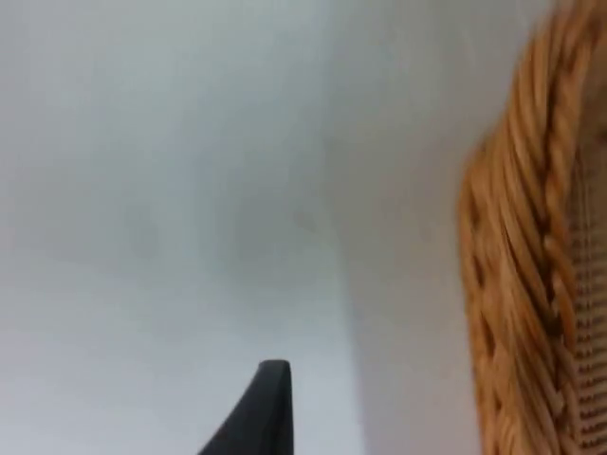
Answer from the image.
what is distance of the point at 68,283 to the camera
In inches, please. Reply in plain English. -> Its depth is about 7.0 inches.
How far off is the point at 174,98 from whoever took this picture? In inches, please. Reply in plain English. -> 7.1 inches from the camera.
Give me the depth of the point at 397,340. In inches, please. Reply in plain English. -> Around 8.2 inches.
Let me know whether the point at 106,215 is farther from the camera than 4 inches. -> yes
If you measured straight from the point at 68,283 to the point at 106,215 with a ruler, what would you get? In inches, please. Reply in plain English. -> roughly 0.9 inches
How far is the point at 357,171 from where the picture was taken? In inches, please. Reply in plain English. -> Looks like 7.9 inches.
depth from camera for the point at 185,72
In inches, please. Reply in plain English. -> Around 7.1 inches.
